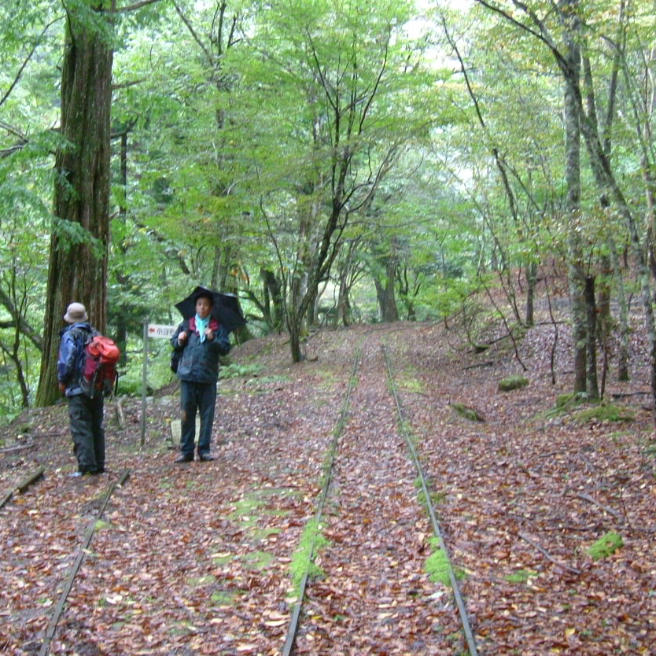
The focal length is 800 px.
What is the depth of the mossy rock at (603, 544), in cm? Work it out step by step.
Opposite edges: (591, 558), (620, 535)
Actual span: about 29.7 cm
Apparent span = sqrt((620 - 591)^2 + (558 - 535)^2) = 37 px
Distance from the camera = focal length * actual span / apparent span = 800 * 29.7 / 37 = 642.2 cm
